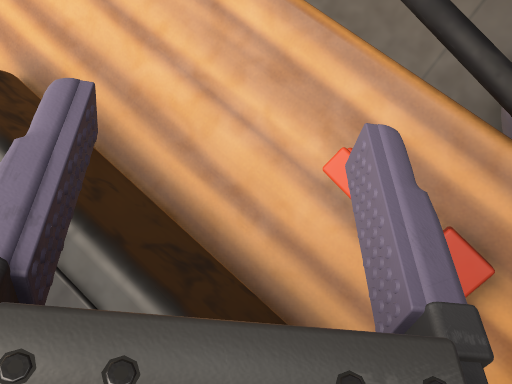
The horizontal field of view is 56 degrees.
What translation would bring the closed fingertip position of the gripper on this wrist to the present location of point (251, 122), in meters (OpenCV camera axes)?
(0.003, -0.046, 0.313)

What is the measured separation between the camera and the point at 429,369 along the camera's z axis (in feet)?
0.236

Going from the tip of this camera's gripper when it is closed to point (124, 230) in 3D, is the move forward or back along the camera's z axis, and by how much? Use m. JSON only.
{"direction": "forward", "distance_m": 0.247}

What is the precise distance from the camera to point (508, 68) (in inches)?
14.10

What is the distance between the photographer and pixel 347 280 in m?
0.414

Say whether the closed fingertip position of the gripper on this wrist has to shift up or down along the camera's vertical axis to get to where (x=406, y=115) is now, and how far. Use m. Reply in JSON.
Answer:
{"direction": "up", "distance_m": 0.045}

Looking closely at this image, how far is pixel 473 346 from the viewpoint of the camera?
0.086m

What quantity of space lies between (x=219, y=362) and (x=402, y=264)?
1.88 inches

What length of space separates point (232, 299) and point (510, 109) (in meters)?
0.258

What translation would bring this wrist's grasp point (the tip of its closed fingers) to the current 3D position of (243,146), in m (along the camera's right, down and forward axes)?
(-0.005, -0.024, 0.316)

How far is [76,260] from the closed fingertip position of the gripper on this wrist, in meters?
0.263

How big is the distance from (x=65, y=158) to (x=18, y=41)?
20.33 inches

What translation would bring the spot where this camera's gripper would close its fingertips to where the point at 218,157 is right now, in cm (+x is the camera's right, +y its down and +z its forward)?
(-2.8, -1.5, 32.5)

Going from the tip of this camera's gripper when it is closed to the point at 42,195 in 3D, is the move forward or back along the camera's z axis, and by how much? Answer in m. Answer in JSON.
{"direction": "back", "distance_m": 0.037}

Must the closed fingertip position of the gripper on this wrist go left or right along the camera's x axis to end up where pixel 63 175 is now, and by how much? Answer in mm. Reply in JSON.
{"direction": "left", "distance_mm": 32}

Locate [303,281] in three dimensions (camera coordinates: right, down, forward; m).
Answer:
(0.042, 0.079, 0.427)

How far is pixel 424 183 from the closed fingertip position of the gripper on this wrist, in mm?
299

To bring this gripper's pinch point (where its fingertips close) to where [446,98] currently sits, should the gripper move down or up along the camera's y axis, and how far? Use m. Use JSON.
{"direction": "up", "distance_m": 0.058}

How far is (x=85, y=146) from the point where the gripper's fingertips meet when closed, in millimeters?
37

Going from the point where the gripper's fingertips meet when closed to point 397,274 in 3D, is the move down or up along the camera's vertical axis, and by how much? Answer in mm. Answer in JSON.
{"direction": "down", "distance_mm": 34}
